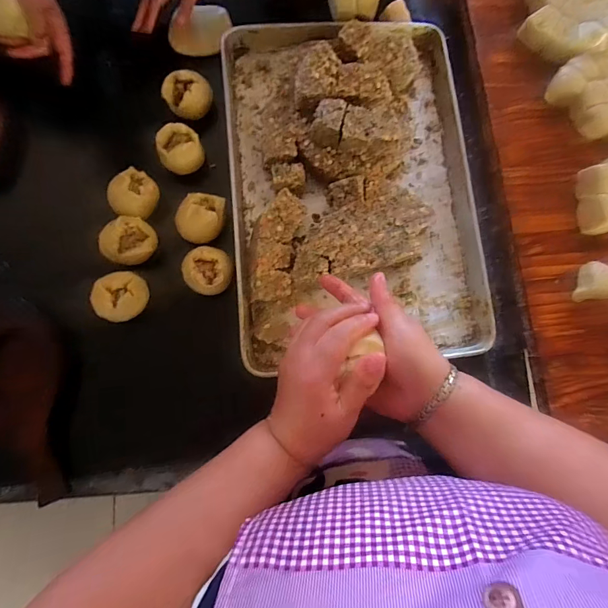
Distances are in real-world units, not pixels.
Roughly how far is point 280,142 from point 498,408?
1.696ft

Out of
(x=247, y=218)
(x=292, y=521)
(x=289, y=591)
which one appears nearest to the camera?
(x=289, y=591)

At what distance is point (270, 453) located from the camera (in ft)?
1.06

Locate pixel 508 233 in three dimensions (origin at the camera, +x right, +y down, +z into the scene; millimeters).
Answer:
(360, -125, 647)

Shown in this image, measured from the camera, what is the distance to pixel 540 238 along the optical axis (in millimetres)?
612

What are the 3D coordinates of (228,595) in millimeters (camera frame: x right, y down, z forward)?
(-38, 147, 198)

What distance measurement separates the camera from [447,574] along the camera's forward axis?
19.0cm

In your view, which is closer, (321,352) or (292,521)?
(292,521)

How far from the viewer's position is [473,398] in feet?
1.01

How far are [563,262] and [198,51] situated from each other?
0.76 meters

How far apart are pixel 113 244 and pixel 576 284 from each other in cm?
75.0

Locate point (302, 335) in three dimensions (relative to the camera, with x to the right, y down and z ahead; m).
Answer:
(-0.001, 0.027, 0.328)

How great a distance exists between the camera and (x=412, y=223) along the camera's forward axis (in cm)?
60.8

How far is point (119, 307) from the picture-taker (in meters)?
0.57

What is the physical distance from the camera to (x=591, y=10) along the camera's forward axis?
0.68 meters

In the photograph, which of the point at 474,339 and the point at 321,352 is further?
the point at 474,339

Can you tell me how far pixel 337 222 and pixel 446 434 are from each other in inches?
15.05

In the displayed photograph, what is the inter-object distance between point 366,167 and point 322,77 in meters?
0.15

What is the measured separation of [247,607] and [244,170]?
612 mm

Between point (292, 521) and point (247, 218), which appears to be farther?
point (247, 218)

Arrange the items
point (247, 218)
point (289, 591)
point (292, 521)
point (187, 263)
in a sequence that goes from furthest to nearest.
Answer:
point (247, 218) → point (187, 263) → point (292, 521) → point (289, 591)

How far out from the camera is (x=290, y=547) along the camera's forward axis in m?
0.22

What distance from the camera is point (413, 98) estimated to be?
0.70 meters
